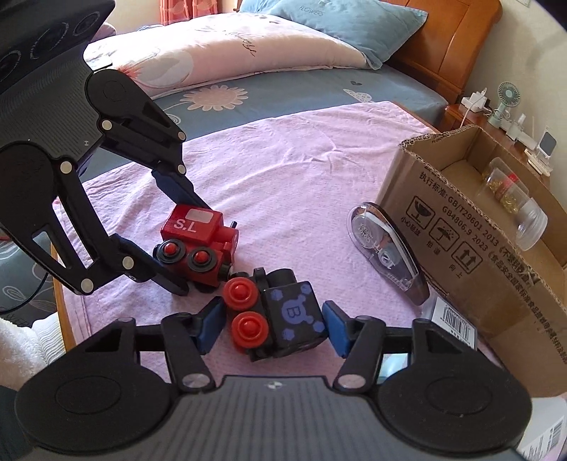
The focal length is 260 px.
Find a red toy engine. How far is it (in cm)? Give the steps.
Position in the image: (197, 247)
Edges: (181, 276), (220, 212)
Size in pixels = √((220 - 181)² + (276 - 212)²) = 75 px
True size ≈ 4.8 cm
Distance from the camera = focal length · true size / size in pixels = 260 · 4.8 / 75 = 16.6 cm
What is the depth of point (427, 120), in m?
0.69
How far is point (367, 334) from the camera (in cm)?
8.2
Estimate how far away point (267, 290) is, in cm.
13.3
